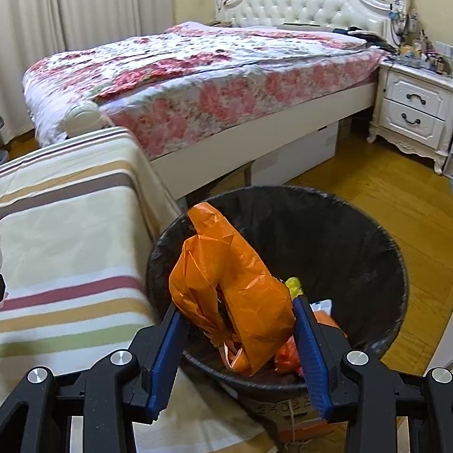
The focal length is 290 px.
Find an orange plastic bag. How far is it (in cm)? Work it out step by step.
Position in the image: (231, 286)
Endpoints: (183, 243), (279, 351)
Apparent span = sqrt((279 - 183)^2 + (351 - 243)^2) = 144 px
True span: about 5.5 cm
Distance = focal length * true span / apparent span = 290 * 5.5 / 144 = 11.1 cm
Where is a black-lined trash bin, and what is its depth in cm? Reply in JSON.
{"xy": [358, 238], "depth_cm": 34.1}
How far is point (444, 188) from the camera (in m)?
1.345
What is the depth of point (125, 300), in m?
0.182
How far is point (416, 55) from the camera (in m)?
1.343
